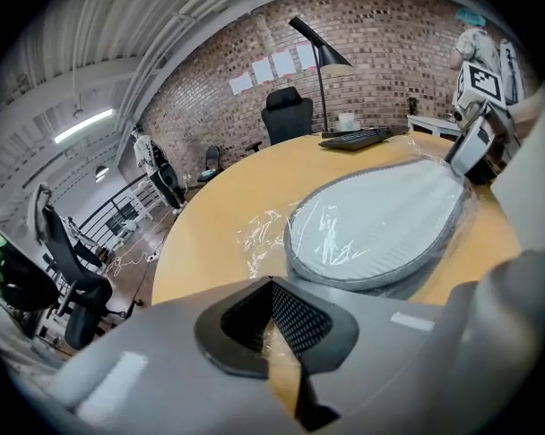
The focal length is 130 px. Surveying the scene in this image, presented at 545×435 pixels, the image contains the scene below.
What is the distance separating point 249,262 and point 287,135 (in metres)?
1.39

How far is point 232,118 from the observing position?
5.366ft

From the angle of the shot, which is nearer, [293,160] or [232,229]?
[232,229]

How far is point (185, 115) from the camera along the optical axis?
1770 mm

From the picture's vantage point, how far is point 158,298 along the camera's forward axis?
12.2cm

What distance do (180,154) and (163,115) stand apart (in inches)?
36.97

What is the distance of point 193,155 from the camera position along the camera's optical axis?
234.4cm

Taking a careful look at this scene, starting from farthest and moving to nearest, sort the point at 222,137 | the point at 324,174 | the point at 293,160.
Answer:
the point at 222,137 > the point at 293,160 > the point at 324,174

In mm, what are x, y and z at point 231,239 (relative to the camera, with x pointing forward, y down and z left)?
(174, 30, 54)

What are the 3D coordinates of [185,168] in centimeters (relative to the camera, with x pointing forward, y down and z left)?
(269.8, -113.2, 203.4)

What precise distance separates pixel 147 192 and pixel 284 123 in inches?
152.30

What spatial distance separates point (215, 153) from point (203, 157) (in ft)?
1.79

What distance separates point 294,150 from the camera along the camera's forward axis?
17.32 inches

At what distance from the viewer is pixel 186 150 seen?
91.40 inches

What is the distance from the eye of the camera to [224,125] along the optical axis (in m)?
1.75

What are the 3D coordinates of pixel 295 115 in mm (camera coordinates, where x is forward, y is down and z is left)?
(1090, -968, -223)

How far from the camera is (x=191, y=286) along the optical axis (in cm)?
13.0

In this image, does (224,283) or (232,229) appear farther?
(232,229)

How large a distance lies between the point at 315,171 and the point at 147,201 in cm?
438.7

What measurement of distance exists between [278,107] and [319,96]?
1.804 ft

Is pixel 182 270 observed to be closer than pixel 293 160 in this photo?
Yes

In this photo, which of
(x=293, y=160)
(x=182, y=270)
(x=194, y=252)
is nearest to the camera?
(x=182, y=270)

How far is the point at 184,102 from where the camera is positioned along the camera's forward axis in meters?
1.60
